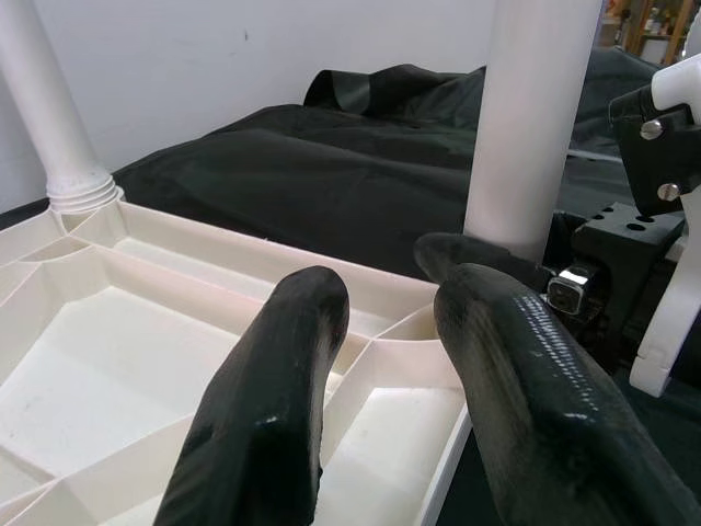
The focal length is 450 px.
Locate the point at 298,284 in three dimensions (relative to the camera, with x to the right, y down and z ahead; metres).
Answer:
(-0.011, 0.004, 0.087)

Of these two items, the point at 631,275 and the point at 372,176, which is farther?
the point at 372,176

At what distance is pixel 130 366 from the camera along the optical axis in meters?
0.230

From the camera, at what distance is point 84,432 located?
19.8cm

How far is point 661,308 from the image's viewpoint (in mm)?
140

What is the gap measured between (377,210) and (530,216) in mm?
173

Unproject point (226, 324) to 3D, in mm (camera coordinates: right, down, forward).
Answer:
(-70, 35, 246)

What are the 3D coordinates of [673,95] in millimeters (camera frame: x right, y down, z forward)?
(91, -48, 128)

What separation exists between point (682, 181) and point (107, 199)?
1.146ft

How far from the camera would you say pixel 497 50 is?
17.7 centimetres

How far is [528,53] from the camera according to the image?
167mm

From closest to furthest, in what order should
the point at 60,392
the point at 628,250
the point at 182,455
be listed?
the point at 182,455
the point at 628,250
the point at 60,392

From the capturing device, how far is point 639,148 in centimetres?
13.9

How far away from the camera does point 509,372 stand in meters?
0.063

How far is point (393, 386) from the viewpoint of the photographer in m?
0.205

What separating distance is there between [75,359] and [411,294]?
0.600ft

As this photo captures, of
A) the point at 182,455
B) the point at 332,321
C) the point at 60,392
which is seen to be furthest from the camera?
the point at 60,392

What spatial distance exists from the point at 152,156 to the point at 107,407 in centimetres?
33.4

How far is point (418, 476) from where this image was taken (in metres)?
0.169

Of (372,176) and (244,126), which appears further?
(244,126)

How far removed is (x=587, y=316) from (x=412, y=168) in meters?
0.260

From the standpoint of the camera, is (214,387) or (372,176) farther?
(372,176)

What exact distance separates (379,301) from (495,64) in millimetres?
129
